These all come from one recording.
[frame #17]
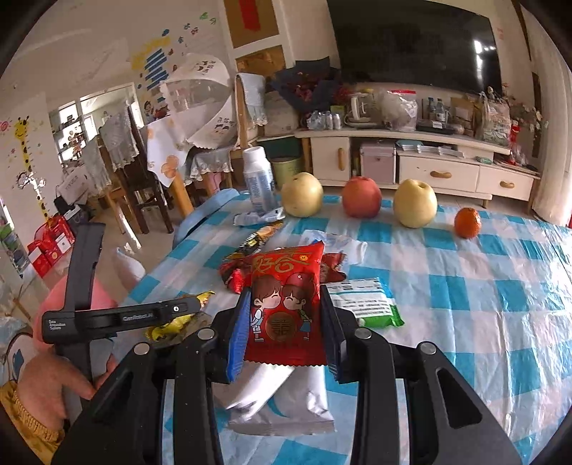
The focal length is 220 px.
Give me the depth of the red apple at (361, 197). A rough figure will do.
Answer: Roughly 14 inches.
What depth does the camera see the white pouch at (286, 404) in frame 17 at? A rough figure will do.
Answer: Roughly 5 inches.
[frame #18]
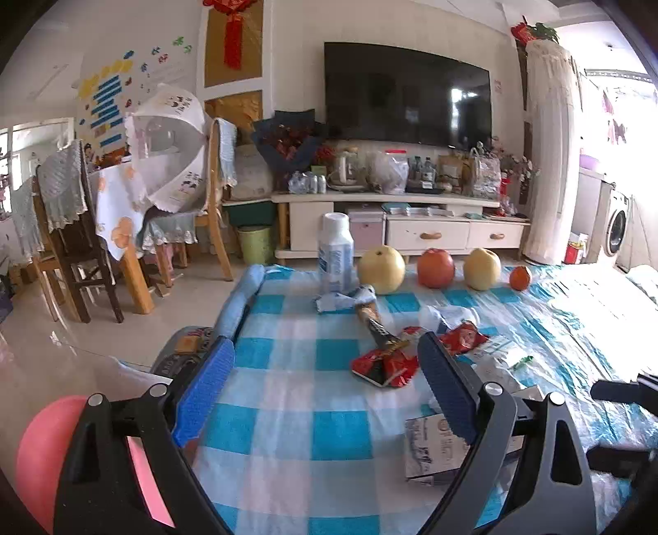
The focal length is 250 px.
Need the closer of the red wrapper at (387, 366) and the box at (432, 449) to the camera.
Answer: The box.
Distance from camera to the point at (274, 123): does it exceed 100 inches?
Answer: No.
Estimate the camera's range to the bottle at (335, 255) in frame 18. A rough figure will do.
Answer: Roughly 15 inches.
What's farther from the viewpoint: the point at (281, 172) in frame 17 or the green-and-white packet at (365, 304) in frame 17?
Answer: The point at (281, 172) in frame 17.
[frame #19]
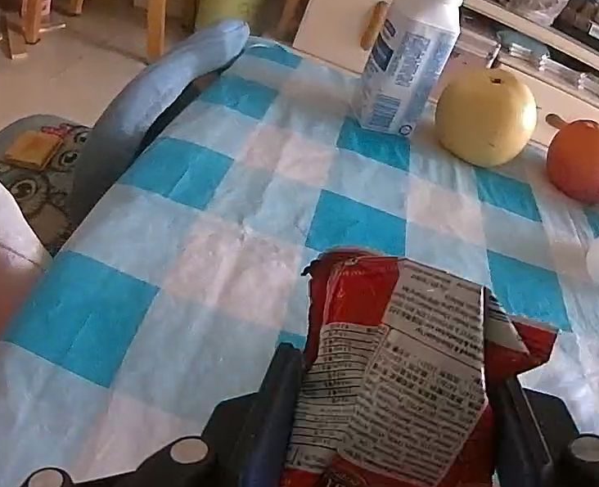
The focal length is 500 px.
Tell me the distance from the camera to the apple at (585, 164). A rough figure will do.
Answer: Roughly 15 inches.
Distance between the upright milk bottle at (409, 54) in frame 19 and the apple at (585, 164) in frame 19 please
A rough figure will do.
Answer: Roughly 7 inches.
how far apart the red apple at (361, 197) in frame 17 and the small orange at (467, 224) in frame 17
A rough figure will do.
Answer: Roughly 8 inches.
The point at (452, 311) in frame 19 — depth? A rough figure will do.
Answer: Roughly 4 inches.
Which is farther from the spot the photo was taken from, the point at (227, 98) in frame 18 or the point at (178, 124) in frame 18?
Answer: The point at (227, 98) in frame 18.
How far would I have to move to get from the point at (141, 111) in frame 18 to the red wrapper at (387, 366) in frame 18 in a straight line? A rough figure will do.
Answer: Roughly 50 inches.
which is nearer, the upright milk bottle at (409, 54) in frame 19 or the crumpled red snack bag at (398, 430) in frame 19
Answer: The crumpled red snack bag.
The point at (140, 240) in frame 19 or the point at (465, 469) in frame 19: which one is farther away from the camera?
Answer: The point at (140, 240) in frame 19.
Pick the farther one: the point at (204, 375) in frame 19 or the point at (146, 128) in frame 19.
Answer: The point at (146, 128) in frame 19.
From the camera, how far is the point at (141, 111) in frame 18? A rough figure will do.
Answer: Roughly 28 inches.
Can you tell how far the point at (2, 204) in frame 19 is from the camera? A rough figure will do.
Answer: Roughly 8 inches.
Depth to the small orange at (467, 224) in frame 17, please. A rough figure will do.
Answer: Roughly 11 inches.
